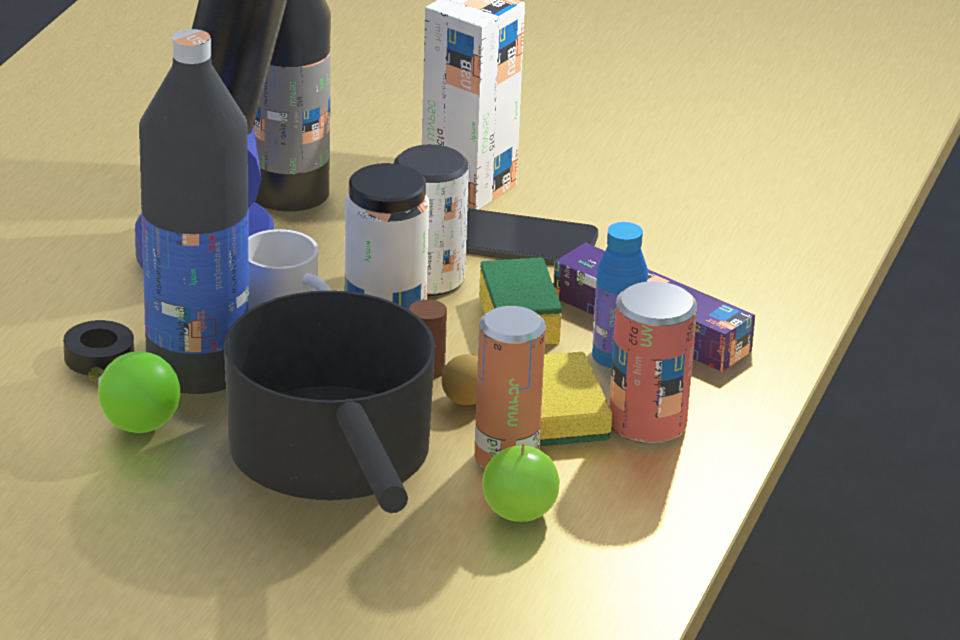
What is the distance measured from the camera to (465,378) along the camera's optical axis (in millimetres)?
2500

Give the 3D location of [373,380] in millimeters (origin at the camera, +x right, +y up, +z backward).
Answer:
(-89, -51, -2526)

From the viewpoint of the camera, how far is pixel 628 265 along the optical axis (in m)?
2.536

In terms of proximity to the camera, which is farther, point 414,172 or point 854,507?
point 854,507

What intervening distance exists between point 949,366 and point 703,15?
771 mm

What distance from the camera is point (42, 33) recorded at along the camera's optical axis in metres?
3.097

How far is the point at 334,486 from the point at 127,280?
38.7cm

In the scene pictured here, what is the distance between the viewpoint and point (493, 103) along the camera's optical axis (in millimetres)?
2769

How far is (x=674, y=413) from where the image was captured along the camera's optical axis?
2.473 m

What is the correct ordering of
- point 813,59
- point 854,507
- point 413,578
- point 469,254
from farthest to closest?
point 854,507 → point 813,59 → point 469,254 → point 413,578

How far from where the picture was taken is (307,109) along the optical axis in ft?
9.013

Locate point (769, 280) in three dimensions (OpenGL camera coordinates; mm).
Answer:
(262, 36, -2719)

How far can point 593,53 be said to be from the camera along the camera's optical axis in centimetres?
309.9

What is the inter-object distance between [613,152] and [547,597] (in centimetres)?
72.5

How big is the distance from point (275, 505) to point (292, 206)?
47.4cm

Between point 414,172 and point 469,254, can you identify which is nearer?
point 414,172

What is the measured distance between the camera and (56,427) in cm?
247.9
